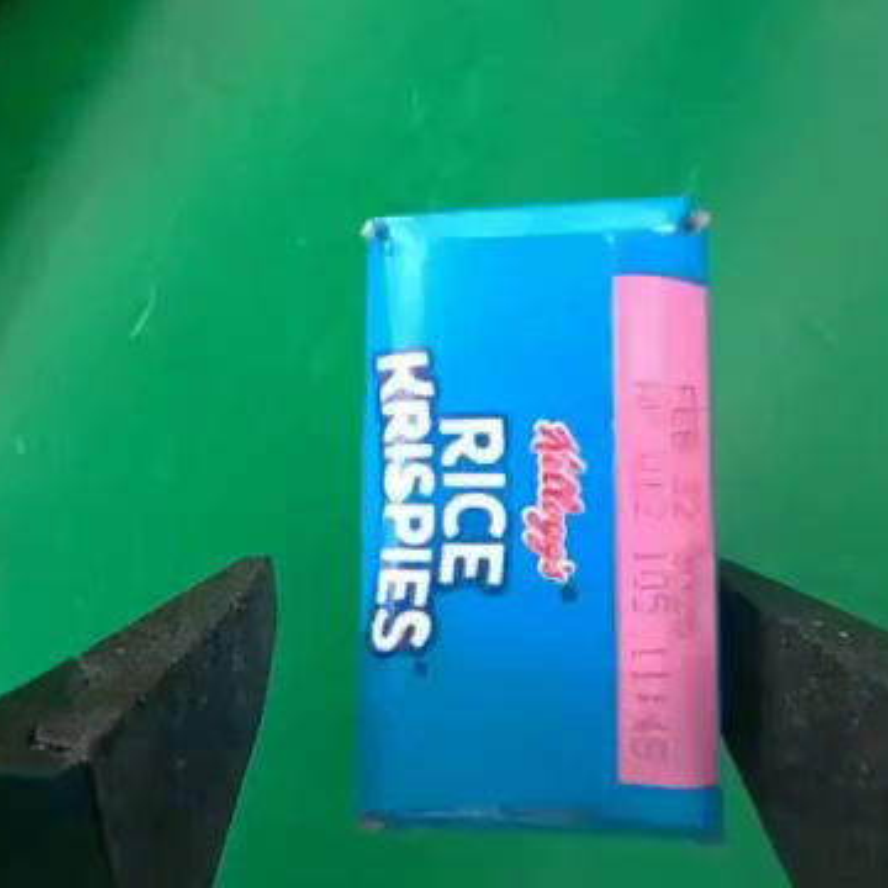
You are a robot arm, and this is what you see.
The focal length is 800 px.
What is the longest measurement of the blue cereal box near (x=538, y=563)?
2.7 inches

Verify: width of the blue cereal box near (x=538, y=563) > 3 inches? Answer yes or no.
no

Range to the blue cereal box near (x=538, y=563)?
3.4 inches

